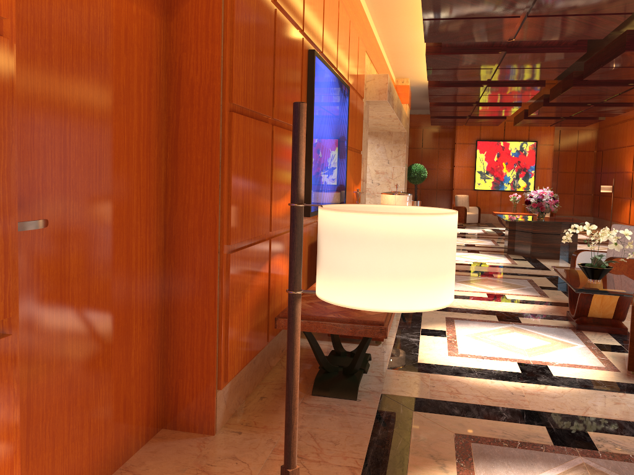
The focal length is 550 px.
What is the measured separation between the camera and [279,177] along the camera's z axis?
404 centimetres

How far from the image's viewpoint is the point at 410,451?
3012mm

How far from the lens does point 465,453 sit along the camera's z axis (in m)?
3.02

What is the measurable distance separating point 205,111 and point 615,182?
59.7 feet

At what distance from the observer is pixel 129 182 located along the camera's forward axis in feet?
9.00

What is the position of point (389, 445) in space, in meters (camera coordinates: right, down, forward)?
(0.41, 1.29, 3.07)

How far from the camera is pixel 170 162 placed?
3078 millimetres

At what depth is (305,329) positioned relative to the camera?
3493 millimetres

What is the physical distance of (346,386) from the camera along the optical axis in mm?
3753

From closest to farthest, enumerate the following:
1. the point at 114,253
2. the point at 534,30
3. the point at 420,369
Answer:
the point at 114,253, the point at 420,369, the point at 534,30

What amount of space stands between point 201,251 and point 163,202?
35 centimetres

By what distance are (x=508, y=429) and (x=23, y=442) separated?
2.62m

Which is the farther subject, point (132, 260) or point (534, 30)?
point (534, 30)

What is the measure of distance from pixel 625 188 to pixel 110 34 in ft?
58.9

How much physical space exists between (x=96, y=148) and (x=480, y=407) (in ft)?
9.35

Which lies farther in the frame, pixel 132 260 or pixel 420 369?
pixel 420 369

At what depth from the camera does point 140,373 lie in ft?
9.62

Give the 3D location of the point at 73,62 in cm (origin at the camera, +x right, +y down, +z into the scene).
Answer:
(-101, -64, 229)

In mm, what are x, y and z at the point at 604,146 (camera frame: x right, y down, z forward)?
(10123, -2420, 19312)

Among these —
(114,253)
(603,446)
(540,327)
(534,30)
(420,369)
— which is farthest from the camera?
(534,30)

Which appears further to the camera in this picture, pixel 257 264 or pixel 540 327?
pixel 540 327

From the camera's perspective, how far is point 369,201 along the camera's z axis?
1521cm

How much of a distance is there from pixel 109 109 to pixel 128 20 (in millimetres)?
476
